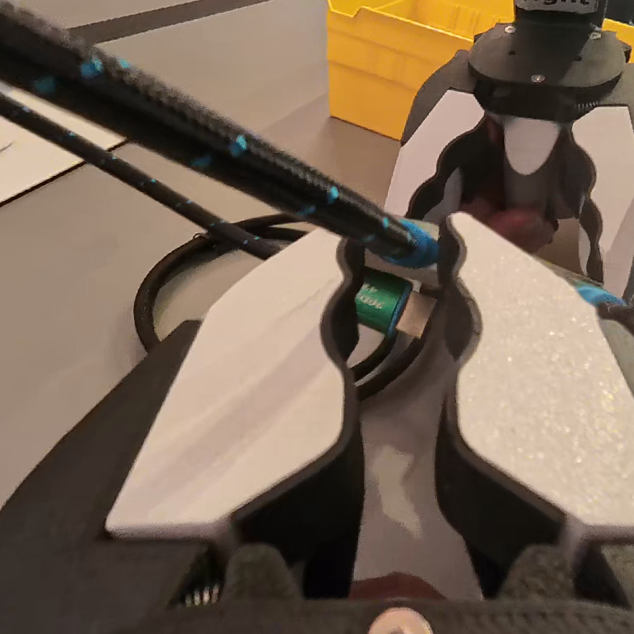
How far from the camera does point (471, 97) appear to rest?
0.234 m

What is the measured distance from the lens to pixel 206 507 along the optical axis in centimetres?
7.0

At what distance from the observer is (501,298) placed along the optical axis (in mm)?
94

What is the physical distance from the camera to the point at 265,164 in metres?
0.064

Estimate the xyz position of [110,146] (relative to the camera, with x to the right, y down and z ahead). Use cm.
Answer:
(-14.1, -12.5, 40.4)

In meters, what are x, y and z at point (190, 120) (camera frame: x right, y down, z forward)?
(-0.013, -0.022, 0.060)

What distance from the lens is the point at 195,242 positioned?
0.327m

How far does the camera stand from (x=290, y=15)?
0.688 metres

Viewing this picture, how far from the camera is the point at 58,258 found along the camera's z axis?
0.325 m

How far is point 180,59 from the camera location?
542 millimetres

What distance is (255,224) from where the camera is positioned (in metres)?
0.339
